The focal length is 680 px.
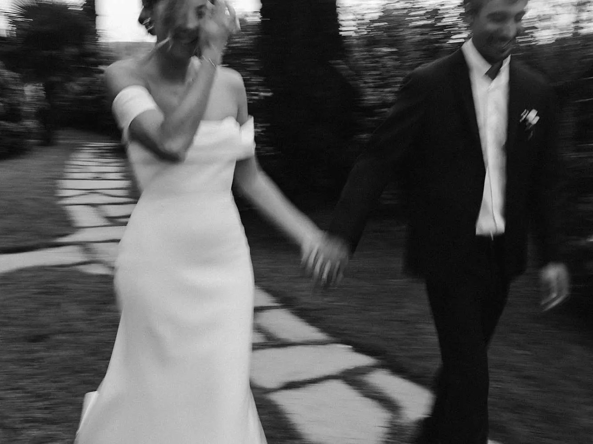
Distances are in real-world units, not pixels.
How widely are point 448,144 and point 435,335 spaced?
239 centimetres

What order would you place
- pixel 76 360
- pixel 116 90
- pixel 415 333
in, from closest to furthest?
1. pixel 116 90
2. pixel 76 360
3. pixel 415 333

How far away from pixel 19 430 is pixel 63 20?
15229 mm

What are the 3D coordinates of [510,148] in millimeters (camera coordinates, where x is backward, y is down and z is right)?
(-2358, -254, 741)

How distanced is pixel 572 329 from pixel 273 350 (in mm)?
2081

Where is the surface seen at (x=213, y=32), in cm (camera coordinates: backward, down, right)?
(-203, -57, -25)

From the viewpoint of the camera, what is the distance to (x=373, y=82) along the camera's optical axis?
22.5 feet

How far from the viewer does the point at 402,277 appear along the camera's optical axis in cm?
576

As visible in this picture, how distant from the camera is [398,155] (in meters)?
2.41

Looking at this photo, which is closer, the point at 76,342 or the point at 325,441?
the point at 325,441

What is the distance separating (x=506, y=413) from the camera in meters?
3.37

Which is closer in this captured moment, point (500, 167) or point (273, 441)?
point (500, 167)

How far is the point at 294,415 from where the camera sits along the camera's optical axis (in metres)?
3.25

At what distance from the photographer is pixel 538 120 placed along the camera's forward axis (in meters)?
2.43

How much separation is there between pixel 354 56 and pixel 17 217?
3.86 metres

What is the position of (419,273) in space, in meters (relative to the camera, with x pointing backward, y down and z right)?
(-2.46, 0.19, 0.44)

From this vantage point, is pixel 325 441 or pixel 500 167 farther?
pixel 325 441

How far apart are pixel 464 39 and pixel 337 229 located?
420 cm

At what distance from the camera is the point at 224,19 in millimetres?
2049

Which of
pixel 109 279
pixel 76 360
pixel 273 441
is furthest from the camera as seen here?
pixel 109 279

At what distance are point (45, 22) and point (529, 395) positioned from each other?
51.3 feet

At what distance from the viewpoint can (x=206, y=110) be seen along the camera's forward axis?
2198 millimetres

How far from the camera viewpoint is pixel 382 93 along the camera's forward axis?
22.2 feet
